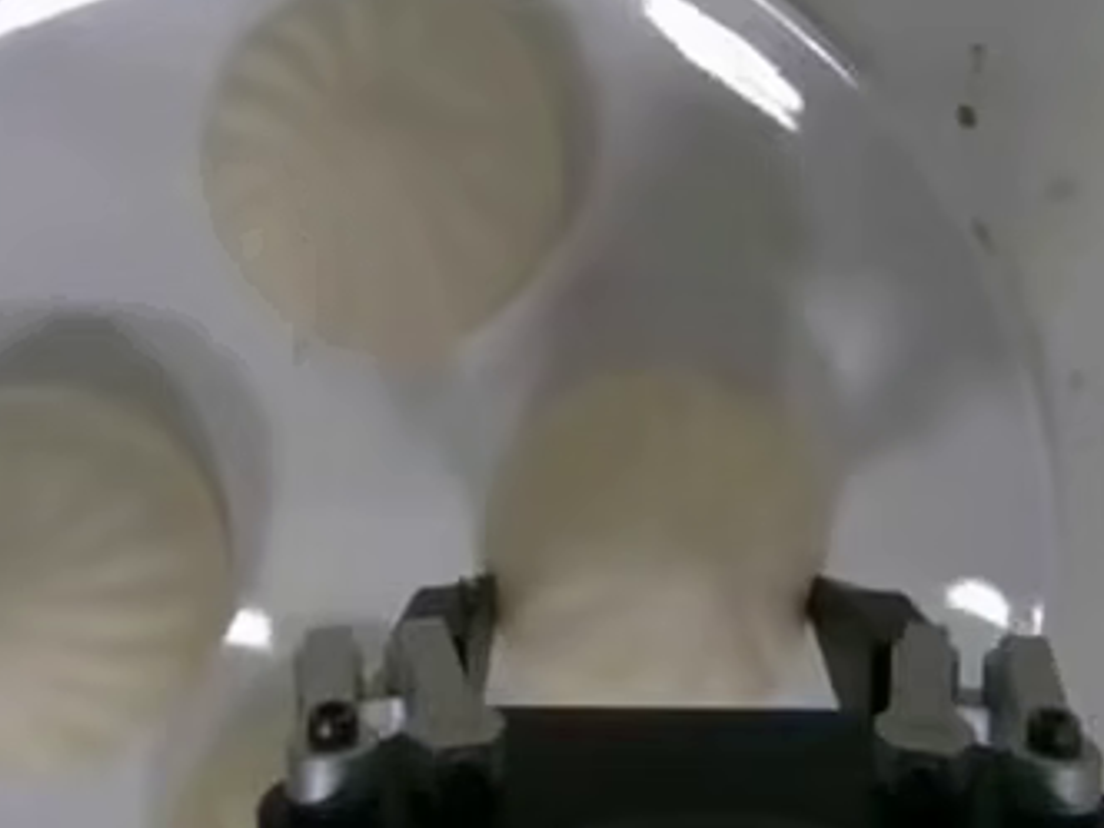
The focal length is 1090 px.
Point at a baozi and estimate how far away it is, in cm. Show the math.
Location: (656, 537)
Edges: (487, 537), (826, 537)
Size in the image = 826 - 487 = 339 px
Real size: about 7.3 cm
Distance from the camera = focal length * real size / size in the image = 1090 * 7.3 / 339 = 23.5 cm
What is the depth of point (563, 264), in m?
0.261
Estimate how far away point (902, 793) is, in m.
0.145
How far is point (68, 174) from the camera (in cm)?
24.3
